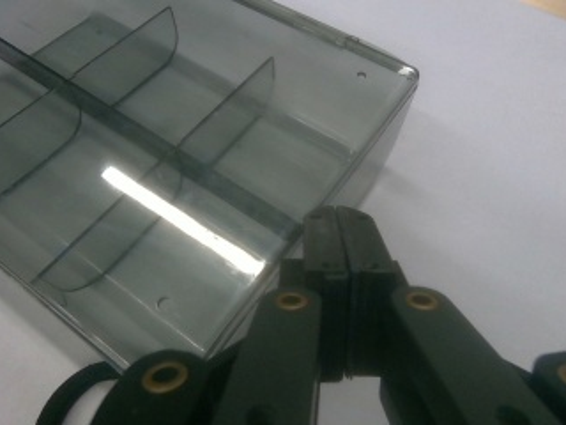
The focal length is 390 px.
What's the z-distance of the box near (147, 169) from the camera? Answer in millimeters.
Roughly 166 mm.

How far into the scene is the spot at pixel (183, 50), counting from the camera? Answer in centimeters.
Roughly 19.9 cm.

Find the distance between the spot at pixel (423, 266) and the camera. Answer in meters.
Roughly 0.147 m.

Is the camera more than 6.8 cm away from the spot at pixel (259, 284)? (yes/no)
Yes.

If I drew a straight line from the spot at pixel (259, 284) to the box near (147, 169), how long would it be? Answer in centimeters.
Roughly 7.2 cm.

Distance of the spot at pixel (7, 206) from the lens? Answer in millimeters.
Roughly 158 mm.

